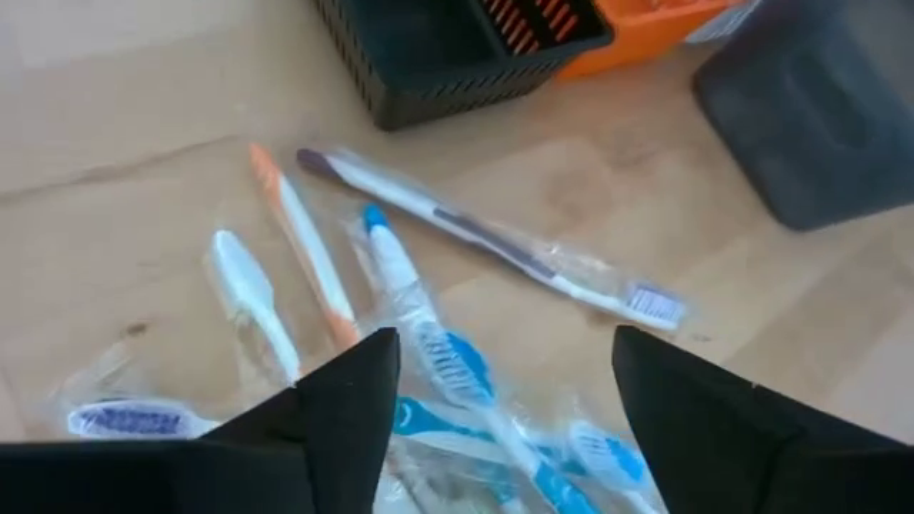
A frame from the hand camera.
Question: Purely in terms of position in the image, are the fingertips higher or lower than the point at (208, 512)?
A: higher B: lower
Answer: A: higher

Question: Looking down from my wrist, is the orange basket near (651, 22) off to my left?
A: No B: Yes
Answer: A: No

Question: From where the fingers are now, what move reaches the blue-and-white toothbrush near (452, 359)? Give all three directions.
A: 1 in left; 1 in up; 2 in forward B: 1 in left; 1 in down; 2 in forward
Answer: B: 1 in left; 1 in down; 2 in forward

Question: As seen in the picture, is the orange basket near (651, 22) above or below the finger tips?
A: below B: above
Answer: B: above

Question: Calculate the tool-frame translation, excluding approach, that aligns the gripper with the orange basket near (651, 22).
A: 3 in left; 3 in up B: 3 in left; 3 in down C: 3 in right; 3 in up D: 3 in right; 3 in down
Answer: C: 3 in right; 3 in up

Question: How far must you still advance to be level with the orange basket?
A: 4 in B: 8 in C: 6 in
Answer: C: 6 in

